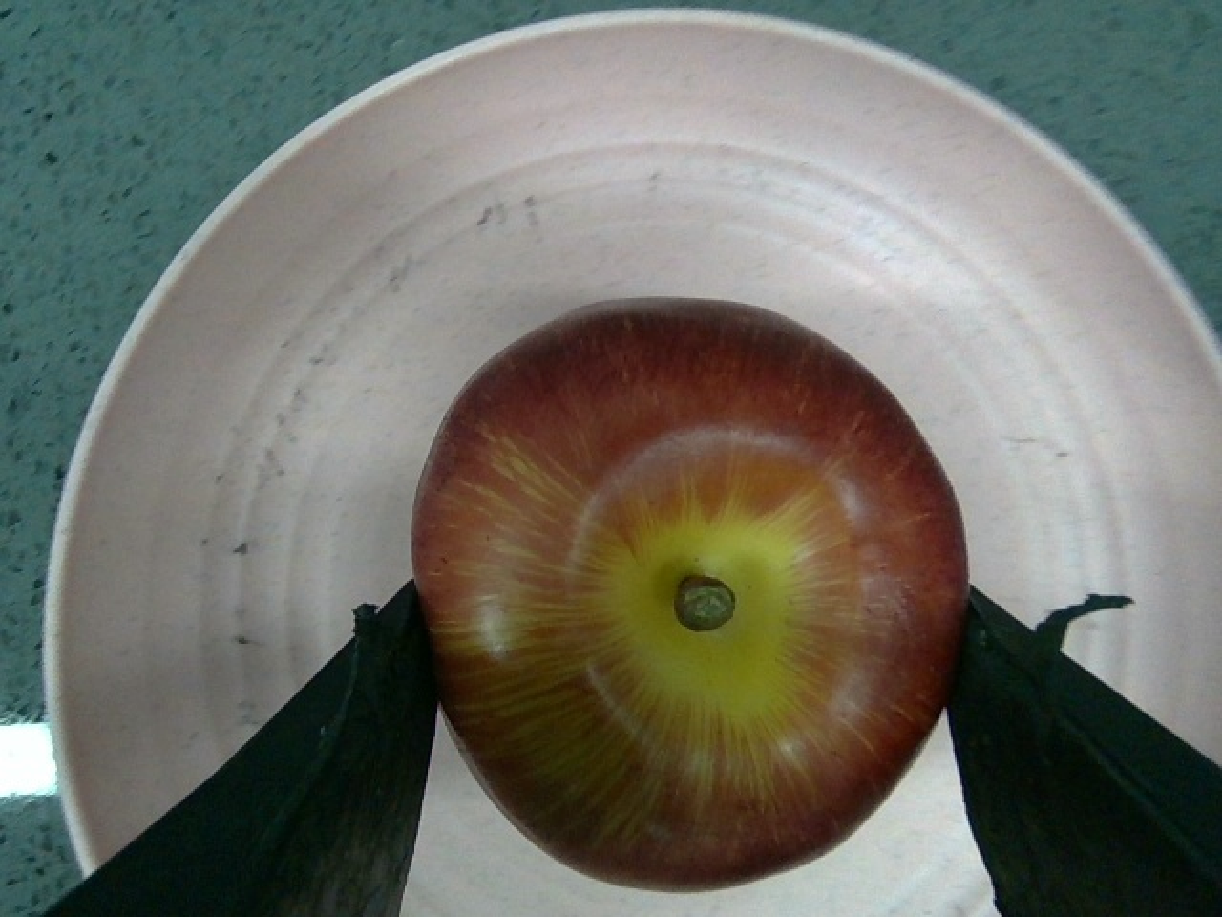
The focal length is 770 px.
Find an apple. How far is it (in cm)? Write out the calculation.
Location: (690, 554)
Edge pixels: (636, 300), (756, 876)
Apparent size = sqrt((756 - 636)^2 + (876 - 300)^2) = 588 px
Physical size ≈ 6.9 cm
Distance from the camera = focal length * physical size / apparent size = 770 * 6.9 / 588 = 9.0 cm
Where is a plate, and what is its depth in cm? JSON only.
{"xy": [554, 167], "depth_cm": 15.4}
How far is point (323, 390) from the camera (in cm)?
14.9
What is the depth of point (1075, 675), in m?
0.080
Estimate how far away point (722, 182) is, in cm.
16.1
